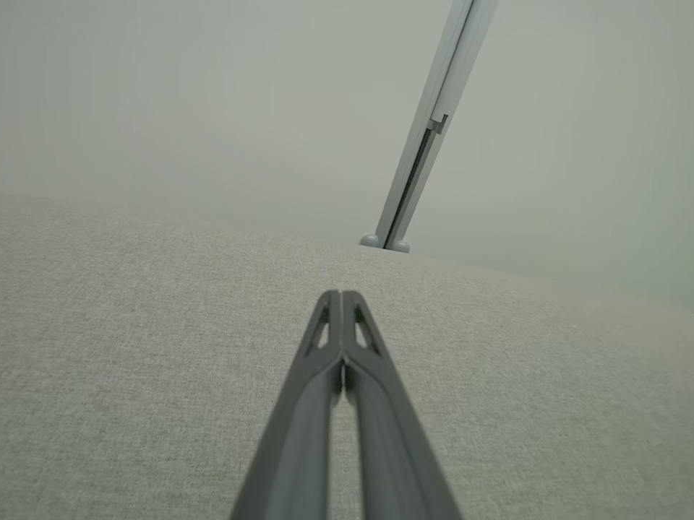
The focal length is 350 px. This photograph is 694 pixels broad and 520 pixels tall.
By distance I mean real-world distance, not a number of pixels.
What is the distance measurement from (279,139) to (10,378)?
54.6cm

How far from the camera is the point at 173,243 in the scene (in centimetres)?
31.8

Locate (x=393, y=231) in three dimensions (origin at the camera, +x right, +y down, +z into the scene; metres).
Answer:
(0.101, -0.060, 0.769)

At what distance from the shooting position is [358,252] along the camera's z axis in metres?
0.399

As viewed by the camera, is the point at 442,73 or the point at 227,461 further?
the point at 442,73

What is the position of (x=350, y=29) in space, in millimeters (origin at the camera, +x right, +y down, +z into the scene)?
(6, -365, 570)

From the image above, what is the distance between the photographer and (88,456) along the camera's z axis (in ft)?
0.486

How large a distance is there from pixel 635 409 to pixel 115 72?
2.561ft

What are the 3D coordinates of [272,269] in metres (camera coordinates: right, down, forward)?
(-0.066, 0.009, 0.316)

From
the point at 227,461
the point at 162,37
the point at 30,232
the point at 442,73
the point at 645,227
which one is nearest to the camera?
the point at 227,461

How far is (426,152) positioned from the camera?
68.7 cm

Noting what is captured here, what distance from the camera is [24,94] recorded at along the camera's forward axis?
0.551m

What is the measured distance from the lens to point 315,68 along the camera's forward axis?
59.2cm

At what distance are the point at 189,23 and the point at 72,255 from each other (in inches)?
17.52

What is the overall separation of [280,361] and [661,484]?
26.3cm

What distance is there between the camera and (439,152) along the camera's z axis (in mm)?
685

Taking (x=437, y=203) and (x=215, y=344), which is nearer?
(x=215, y=344)

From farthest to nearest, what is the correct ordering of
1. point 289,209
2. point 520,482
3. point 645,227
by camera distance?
point 645,227, point 289,209, point 520,482

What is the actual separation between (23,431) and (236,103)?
0.566 meters

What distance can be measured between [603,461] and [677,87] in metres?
0.816

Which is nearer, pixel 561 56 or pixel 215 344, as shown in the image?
pixel 215 344

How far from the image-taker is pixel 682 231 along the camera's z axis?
2.800 ft

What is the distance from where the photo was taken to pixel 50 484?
0.136 metres
